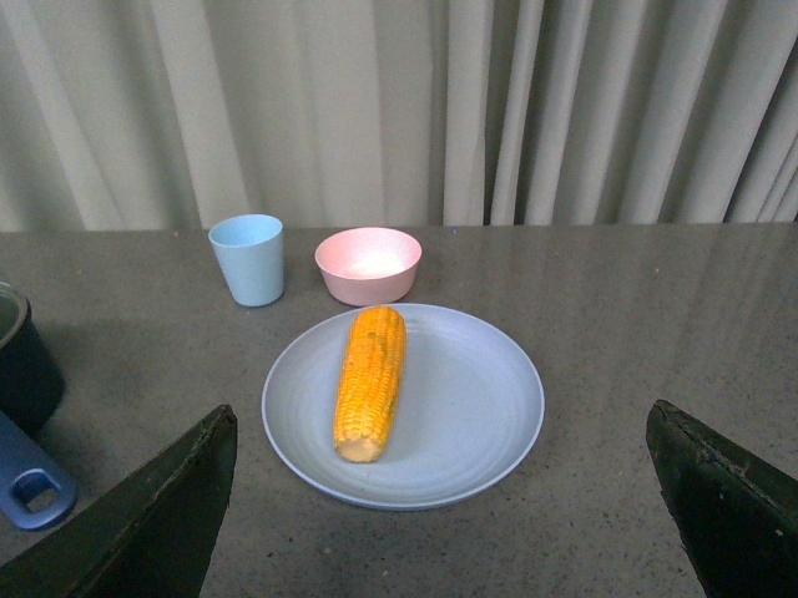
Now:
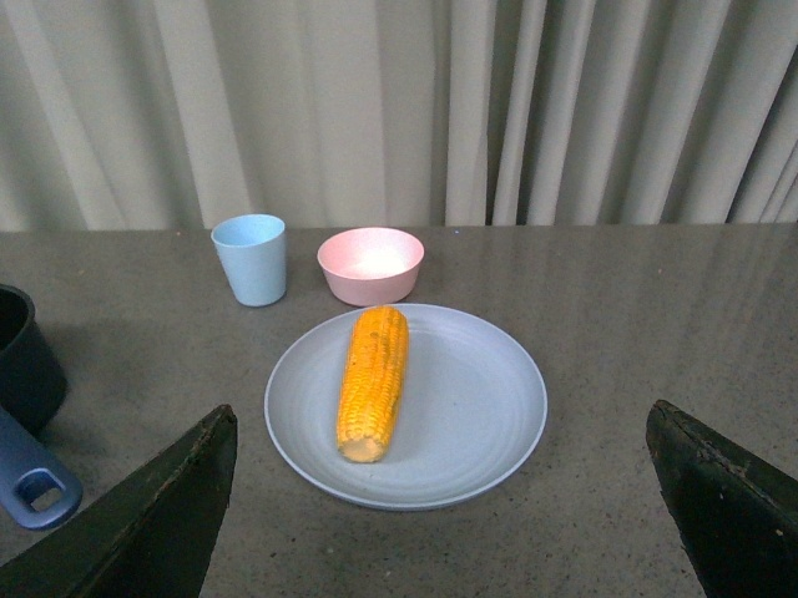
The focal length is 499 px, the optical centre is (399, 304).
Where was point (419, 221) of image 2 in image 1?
[417, 221]
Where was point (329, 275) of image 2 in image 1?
[327, 276]
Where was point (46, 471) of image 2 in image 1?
[42, 472]
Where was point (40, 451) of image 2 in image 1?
[36, 452]
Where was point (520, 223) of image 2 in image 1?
[518, 223]
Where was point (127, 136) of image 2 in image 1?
[125, 136]
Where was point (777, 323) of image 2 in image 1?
[774, 322]
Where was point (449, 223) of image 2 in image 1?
[447, 223]
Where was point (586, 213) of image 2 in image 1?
[584, 213]
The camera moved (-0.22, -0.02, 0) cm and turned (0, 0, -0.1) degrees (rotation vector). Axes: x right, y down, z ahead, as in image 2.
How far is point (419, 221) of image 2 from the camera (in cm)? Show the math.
Match in image 1: (417, 221)
Lens distortion: small
Without the rotation = (417, 221) rotated by (0, 0, 0.1) degrees = (417, 221)
Parallax in x = 417 - 419 = -2 px, too small to triangulate
Depth: about 73.0 cm
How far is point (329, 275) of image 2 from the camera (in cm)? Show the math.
Match in image 1: (327, 276)
Lens distortion: small
Without the rotation = (327, 276) rotated by (0, 0, 0.1) degrees = (327, 276)
Parallax in x = 327 - 329 = -2 px, too small to triangulate
Depth: about 53.9 cm
